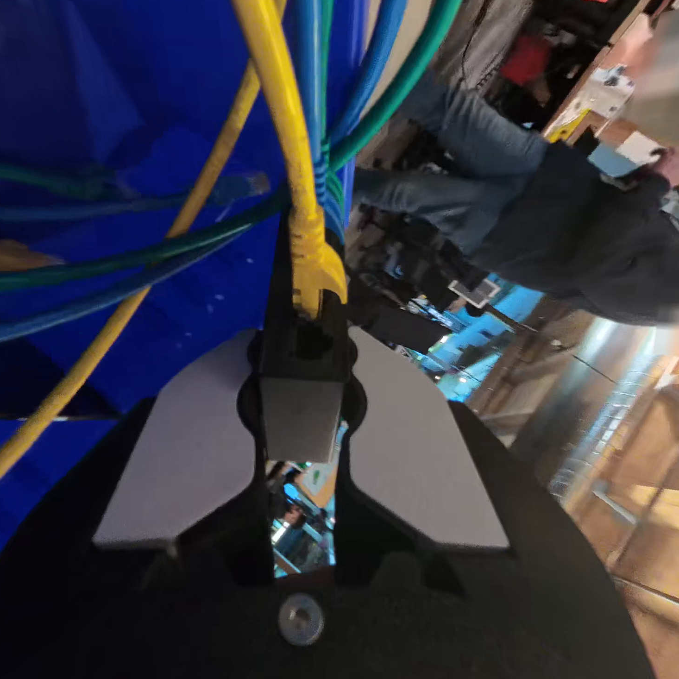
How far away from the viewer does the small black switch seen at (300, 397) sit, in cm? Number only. 9.8
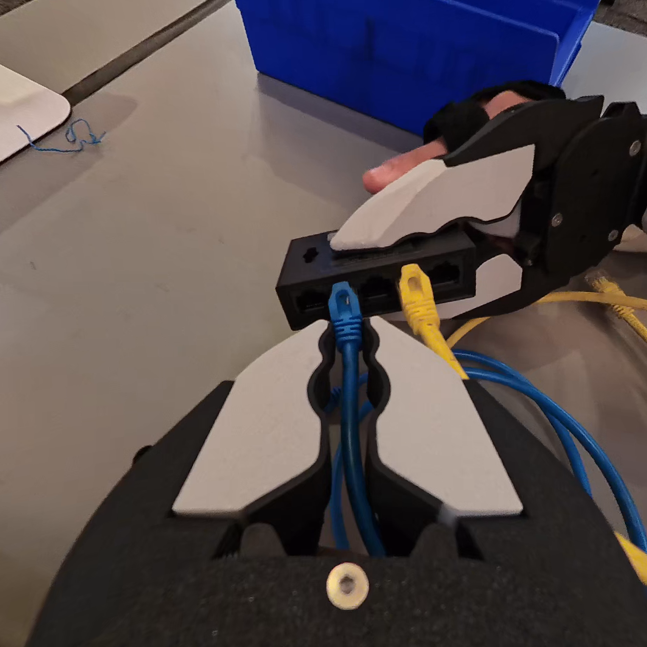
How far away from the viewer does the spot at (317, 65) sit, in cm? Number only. 34.2
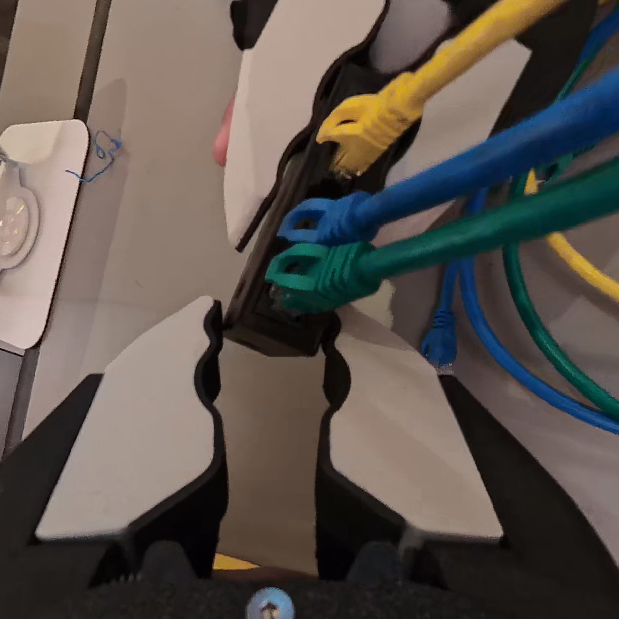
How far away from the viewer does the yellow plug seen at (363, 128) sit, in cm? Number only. 9.7
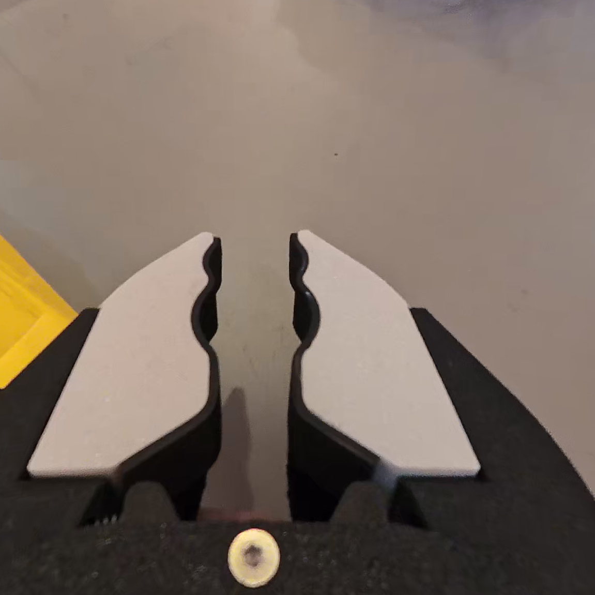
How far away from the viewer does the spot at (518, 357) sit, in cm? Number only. 20.9
